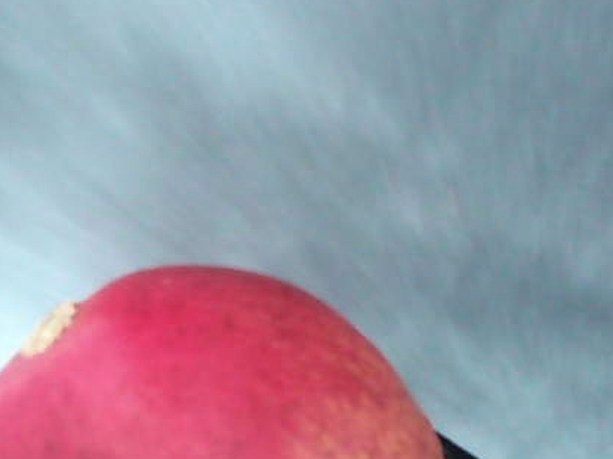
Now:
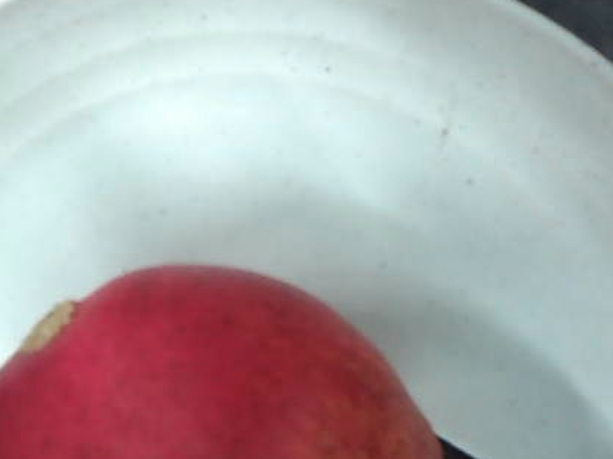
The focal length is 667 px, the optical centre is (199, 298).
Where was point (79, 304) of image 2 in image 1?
moved
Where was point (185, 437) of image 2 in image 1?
moved
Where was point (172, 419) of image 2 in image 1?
moved
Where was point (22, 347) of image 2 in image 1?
moved
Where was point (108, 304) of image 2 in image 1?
moved
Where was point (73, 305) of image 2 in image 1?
moved
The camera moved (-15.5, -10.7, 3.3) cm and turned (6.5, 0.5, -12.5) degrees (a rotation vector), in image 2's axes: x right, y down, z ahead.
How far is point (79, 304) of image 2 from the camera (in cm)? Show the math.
Match in image 1: it moved, so can't triangulate
Estimated depth ≈ 9.5 cm
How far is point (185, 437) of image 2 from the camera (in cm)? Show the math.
Match in image 1: it moved, so can't triangulate
Estimated depth ≈ 7.6 cm
